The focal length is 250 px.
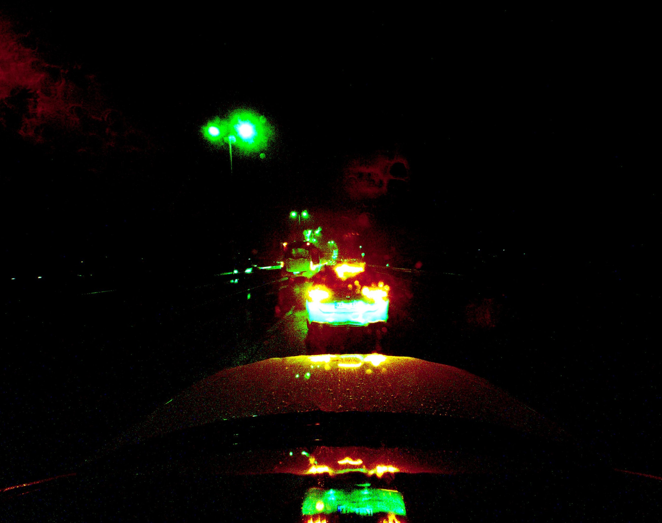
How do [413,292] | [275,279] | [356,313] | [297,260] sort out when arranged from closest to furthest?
[356,313] < [413,292] < [297,260] < [275,279]

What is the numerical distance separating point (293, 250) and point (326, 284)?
46.9 ft

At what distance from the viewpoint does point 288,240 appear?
61.9 feet

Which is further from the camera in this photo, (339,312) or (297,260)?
(297,260)

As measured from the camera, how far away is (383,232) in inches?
1928

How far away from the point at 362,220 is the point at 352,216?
360mm

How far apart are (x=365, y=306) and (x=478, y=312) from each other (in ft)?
14.0

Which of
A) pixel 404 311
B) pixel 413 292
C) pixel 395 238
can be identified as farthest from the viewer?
pixel 395 238

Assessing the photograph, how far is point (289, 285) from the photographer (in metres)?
19.0

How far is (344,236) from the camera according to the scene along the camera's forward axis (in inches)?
193

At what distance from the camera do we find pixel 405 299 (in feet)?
31.4

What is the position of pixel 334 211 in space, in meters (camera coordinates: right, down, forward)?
(0.06, -0.95, 4.75)

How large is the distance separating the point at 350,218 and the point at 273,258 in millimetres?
66683

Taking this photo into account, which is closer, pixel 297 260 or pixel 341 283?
pixel 341 283

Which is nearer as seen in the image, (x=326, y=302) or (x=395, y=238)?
(x=326, y=302)

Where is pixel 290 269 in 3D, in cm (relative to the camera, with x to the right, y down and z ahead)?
(-302, 56, 1890)

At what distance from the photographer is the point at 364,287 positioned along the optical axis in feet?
15.8

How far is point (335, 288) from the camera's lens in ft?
15.8

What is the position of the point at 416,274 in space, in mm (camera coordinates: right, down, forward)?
(7091, 1110, 20518)

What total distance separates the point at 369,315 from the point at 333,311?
26.6 inches

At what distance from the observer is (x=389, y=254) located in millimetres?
47711

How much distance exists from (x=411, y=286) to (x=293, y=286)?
29.1ft

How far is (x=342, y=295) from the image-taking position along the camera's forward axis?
4769 mm
